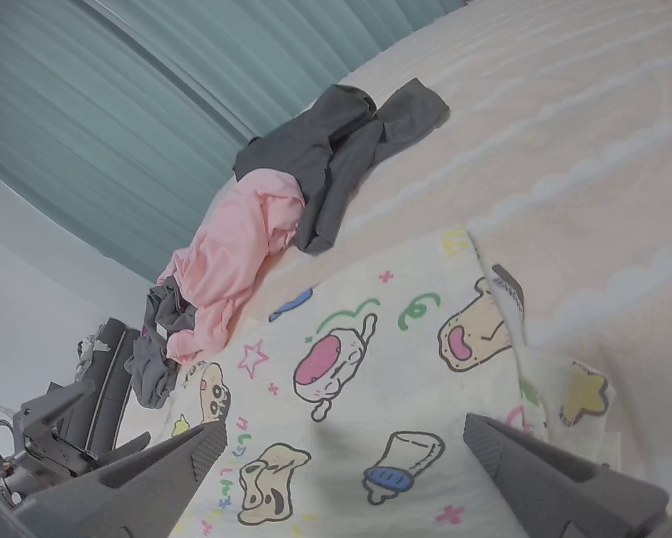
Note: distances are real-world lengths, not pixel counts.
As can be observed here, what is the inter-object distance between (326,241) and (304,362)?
14.2 centimetres

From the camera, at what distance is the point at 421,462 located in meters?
0.09

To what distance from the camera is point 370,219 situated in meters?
0.23

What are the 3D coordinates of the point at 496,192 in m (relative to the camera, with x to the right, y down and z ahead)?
(0.106, -0.053, 0.153)

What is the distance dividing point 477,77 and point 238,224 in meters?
0.35

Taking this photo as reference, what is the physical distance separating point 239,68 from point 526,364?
157.1 cm

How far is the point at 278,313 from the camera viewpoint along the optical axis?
0.545 ft

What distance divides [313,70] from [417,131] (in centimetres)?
126.1

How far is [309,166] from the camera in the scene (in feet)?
1.05

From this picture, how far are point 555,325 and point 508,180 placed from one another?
0.11 m

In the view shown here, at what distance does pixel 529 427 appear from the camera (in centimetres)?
7.6

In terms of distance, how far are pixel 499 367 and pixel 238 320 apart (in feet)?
0.87

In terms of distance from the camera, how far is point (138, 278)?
1891mm

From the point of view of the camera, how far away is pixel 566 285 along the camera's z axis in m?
0.10

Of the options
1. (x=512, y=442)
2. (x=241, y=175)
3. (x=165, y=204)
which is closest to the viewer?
(x=512, y=442)

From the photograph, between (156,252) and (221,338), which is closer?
(221,338)

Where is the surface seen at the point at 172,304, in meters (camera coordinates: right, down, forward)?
(-0.252, 0.050, 0.355)

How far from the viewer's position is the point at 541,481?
41mm

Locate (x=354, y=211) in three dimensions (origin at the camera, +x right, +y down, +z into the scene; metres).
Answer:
(0.018, -0.057, 0.256)

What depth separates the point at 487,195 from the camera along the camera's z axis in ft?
0.52

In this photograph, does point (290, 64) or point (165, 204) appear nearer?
point (290, 64)

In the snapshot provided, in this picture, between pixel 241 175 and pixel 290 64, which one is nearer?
pixel 241 175

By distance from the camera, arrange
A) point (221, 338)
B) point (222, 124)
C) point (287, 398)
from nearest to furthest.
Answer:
1. point (287, 398)
2. point (221, 338)
3. point (222, 124)
